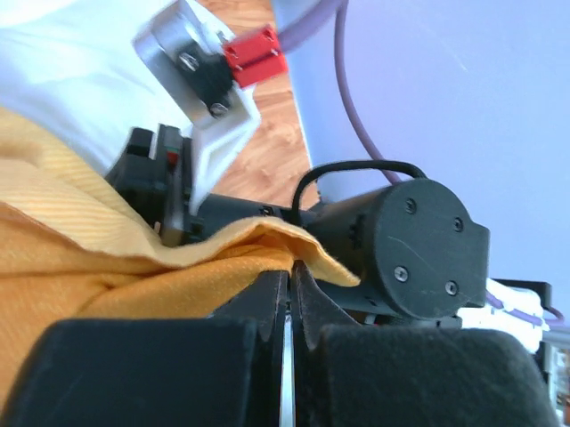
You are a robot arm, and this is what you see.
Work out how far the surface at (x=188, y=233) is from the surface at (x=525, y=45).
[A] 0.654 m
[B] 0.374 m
A
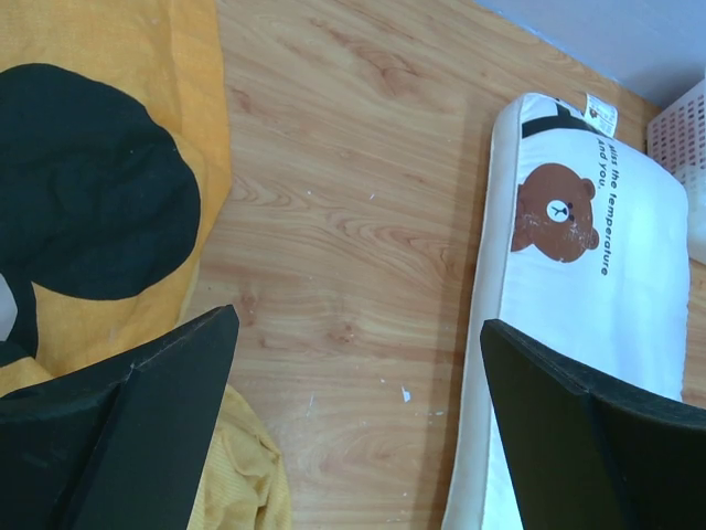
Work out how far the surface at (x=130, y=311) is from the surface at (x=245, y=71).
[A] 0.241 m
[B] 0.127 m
A
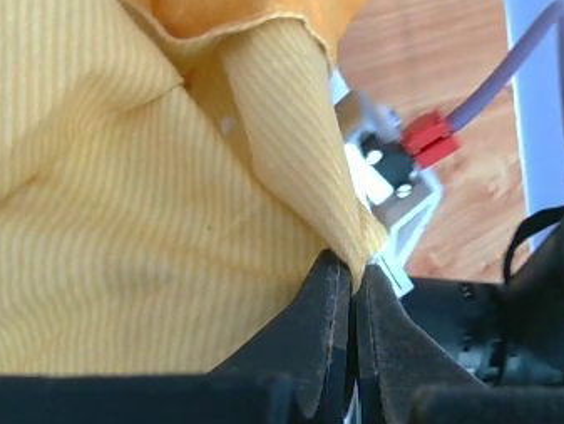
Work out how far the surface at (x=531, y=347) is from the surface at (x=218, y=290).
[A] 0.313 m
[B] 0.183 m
B
